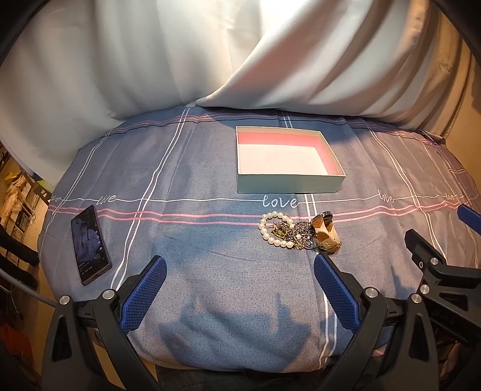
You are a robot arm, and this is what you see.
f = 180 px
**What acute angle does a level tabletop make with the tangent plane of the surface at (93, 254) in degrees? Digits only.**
2

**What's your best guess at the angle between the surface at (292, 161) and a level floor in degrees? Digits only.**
4

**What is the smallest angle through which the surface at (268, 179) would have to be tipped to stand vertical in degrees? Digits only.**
1

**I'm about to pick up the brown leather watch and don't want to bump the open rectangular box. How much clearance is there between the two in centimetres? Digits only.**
6.7

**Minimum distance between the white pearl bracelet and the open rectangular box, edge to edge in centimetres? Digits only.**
3.8

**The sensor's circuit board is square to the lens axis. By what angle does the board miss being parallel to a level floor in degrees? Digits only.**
41

